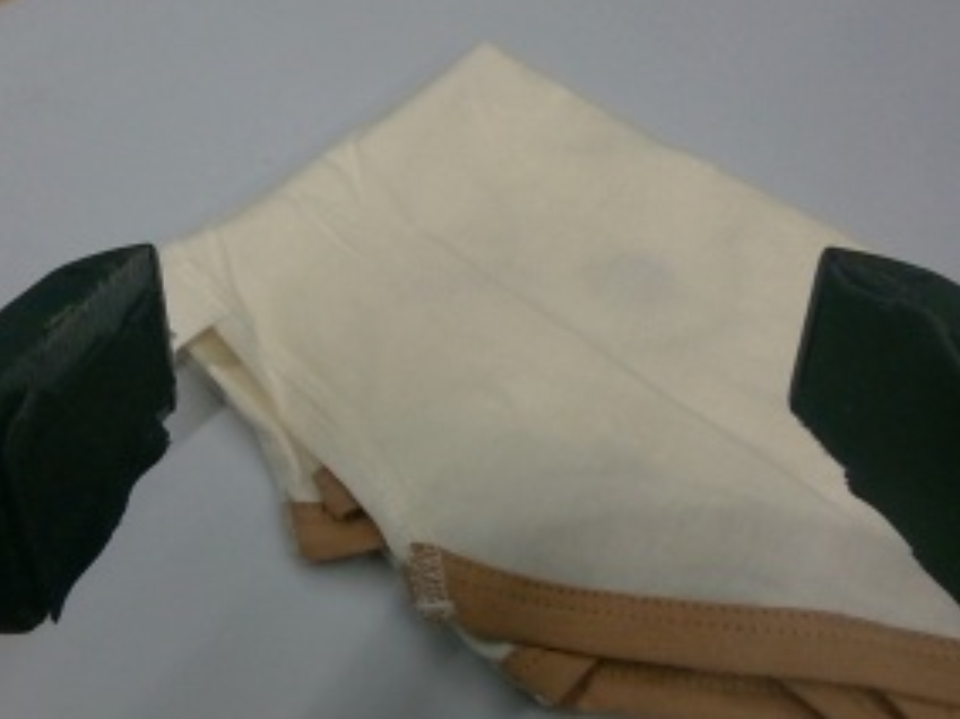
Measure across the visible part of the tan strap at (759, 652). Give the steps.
Real size ≈ 1.3 cm
Endpoints: (755, 678), (766, 608)
Apparent size = √((766 − 755)² + (678 − 608)²) = 71 px
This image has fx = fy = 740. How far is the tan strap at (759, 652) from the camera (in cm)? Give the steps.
Distance = focal length × real size ÷ apparent size = 740 × 1.3 ÷ 71 = 13.5 cm
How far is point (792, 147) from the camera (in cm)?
23.3
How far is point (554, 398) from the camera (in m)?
0.17
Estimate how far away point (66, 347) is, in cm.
7.1
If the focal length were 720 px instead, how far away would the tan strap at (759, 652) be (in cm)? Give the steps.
Distance = focal length × real size ÷ apparent size = 720 × 1.3 ÷ 71 = 13.2 cm
